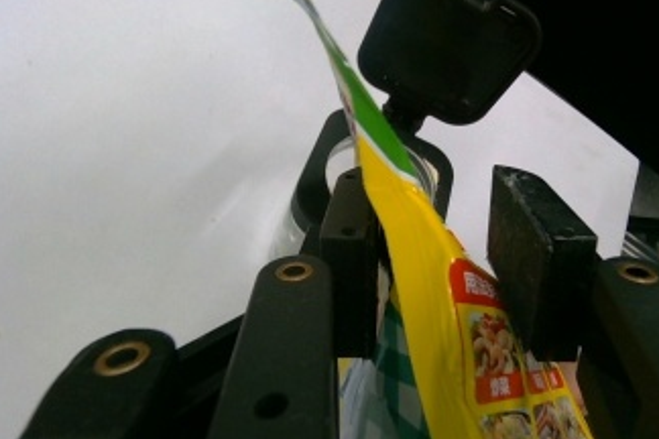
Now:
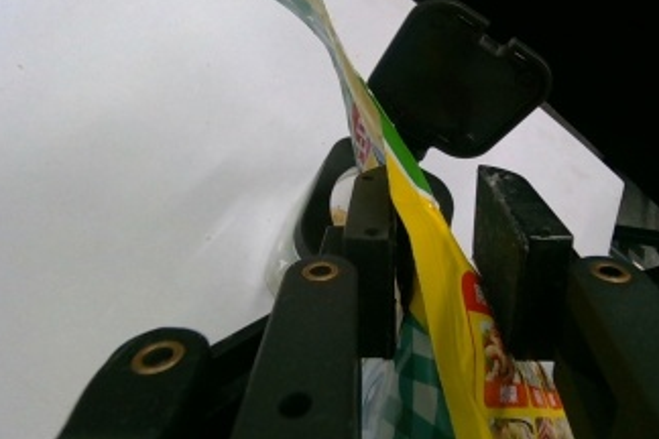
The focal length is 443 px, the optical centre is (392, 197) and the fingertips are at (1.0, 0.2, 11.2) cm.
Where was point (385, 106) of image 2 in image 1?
[376, 80]
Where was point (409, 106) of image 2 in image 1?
[402, 74]
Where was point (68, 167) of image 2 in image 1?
[75, 156]
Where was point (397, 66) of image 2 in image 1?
[385, 30]
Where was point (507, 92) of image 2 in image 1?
[499, 50]
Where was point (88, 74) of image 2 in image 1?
[94, 68]
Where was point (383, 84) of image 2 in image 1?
[374, 52]
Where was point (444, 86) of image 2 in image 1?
[434, 49]
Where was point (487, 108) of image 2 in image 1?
[480, 69]
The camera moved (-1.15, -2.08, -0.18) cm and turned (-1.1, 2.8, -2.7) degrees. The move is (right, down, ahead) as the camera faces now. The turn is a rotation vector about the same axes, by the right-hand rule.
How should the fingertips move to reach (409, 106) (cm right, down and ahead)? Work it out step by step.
In image 1: (402, 74)
Lens distortion: small
Without the rotation = (402, 74) rotated by (1.1, -2.8, 2.7) degrees = (386, 65)
Shift in y = 65 - 106 = -41 px
Pixels from centre = 65 - 197 = -132 px
Depth = (focal length · move down - pixels from centre · move ahead) / shift = (443 · (-2.08) - (-132) · (-0.18)) / (-41) = (-921.44 - 23.76) / (-41) = -945.2 / (-41) = 23.1 cm
Right of the camera = (x - centre x) · depth / focal length = (409 - 392) · 23.1 / 443 = 0.9 cm
Down from the camera = (y - centre y) · depth / focal length = (106 - 197) · 23.1 / 443 = -4.7 cm
From the fingertips = (right, down, depth) - fingertips = (0.9, -4.7, 23.1) - (1.0, 0.2, 11.2) = (-0.1, -4.9, 11.9) cm
Between the fingers? no
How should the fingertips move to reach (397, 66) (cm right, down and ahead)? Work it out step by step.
In image 1: (385, 30)
Lens distortion: small
Without the rotation = (385, 30) rotated by (1.1, -2.8, 2.7) degrees = (371, 19)
Shift in y = 19 - 66 = -47 px
Pixels from centre = 19 - 197 = -178 px
Depth = (focal length · move down - pixels from centre · move ahead) / shift = (443 · (-2.08) - (-178) · (-0.18)) / (-47) = (-921.44 - 32.04) / (-47) = -953.48 / (-47) = 20.3 cm
Right of the camera = (x - centre x) · depth / focal length = (397 - 392) · 20.3 / 443 = 0.2 cm
Down from the camera = (y - centre y) · depth / focal length = (66 - 197) · 20.3 / 443 = -6.0 cm
From the fingertips = (right, down, depth) - fingertips = (0.2, -6.0, 20.3) - (1.0, 0.2, 11.2) = (-0.8, -6.2, 9.1) cm
Between the fingers? no
